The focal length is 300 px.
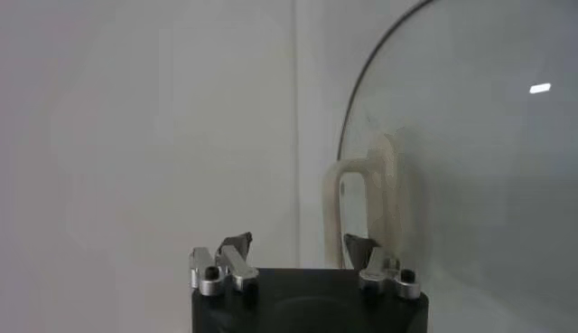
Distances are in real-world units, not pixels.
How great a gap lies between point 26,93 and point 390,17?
520 millimetres

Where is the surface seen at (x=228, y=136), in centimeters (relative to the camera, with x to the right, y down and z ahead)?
(-10.7, -5.4, 50.7)

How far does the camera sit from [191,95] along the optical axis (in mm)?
491

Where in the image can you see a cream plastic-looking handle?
(361,200)

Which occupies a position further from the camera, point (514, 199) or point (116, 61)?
point (116, 61)

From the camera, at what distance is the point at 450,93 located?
0.587ft

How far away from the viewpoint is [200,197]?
1.649 feet

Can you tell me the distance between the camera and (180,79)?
486mm

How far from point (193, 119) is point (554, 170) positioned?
18.34 inches

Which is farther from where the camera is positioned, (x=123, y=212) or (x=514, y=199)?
(x=123, y=212)

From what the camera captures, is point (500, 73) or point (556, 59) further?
point (500, 73)

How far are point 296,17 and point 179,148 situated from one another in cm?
29.6

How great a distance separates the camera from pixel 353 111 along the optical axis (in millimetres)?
302

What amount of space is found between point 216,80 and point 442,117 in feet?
1.311

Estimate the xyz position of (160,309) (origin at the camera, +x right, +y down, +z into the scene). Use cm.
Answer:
(-22.0, 23.8, 49.8)

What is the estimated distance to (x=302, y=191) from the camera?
50.5cm

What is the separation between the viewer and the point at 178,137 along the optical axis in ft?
1.608

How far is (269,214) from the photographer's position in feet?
1.734
